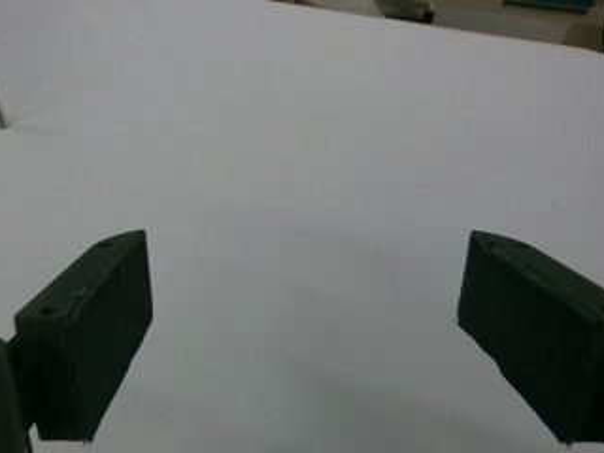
Operator: Tell me how far into the scene the point at (387, 178) sits, measured from the camera. Tell me briefly.
Robot: 21.4 centimetres from the camera.
Operator: Tell me how far into the scene the point at (431, 170) sits, measured from the camera. Tell me briefly.
Robot: 22.0 centimetres from the camera.
Operator: Tell me how far into the scene the point at (323, 355) sits, measured from the camera. Tell me briefly.
Robot: 14.4 centimetres from the camera.
Operator: Tell me how far into the scene the point at (401, 112) sits, measured from the camera. Tell me briefly.
Robot: 25.9 centimetres from the camera.
Operator: Tell me how far into the scene the point at (478, 221) sits, measured from the camera. Tell me briefly.
Robot: 19.6 centimetres from the camera.
Operator: Tell me how far into the scene the point at (399, 374) sits, measured from the camera. Tell me briefly.
Robot: 14.2 centimetres from the camera.
Operator: Estimate, in the real 3D scene, the distance from the point at (399, 374) to the point at (510, 233). Answer in a sentence.
Robot: That's roughly 9.3 centimetres.
